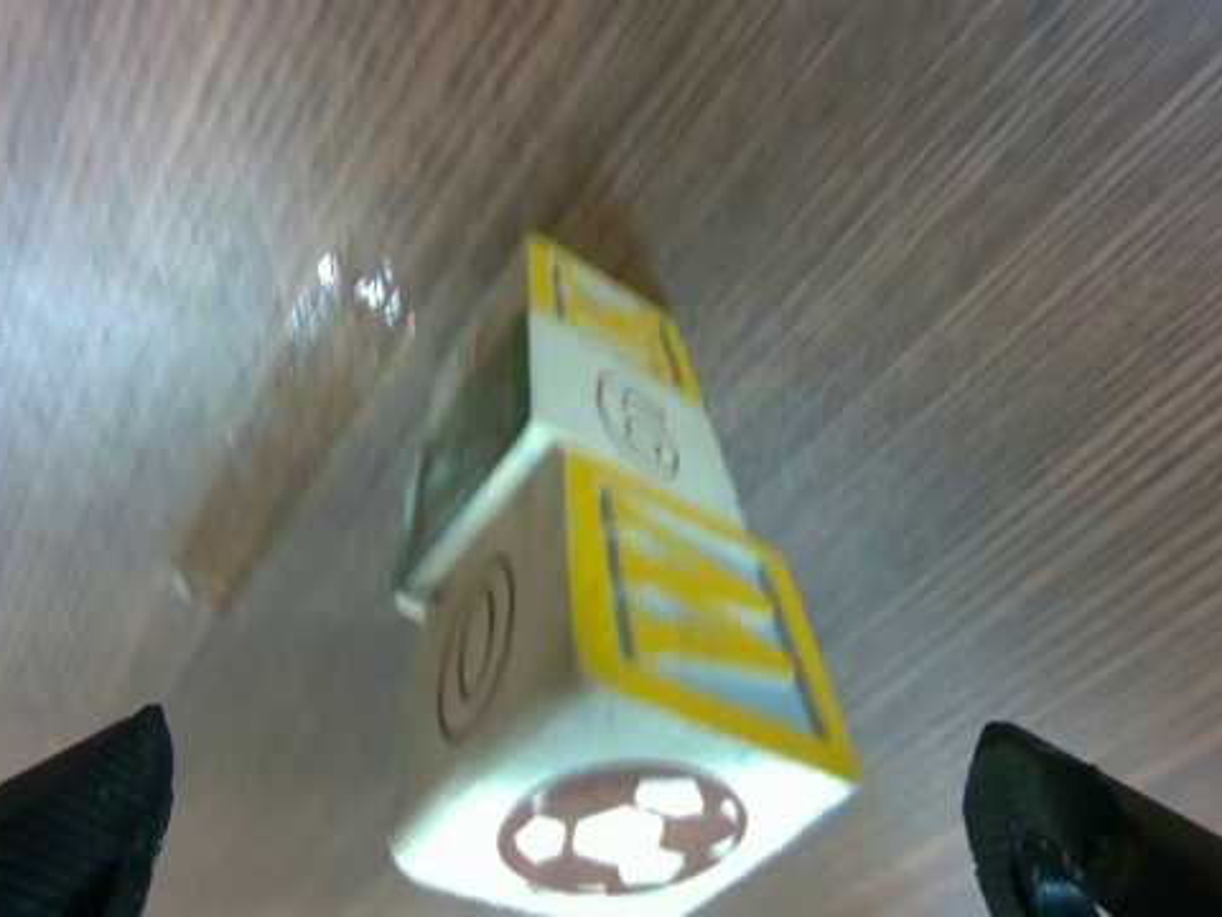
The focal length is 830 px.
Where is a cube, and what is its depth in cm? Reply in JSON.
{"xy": [625, 760], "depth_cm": 6.4}
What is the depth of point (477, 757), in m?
0.065
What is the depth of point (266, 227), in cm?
12.9
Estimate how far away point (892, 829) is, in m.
0.247
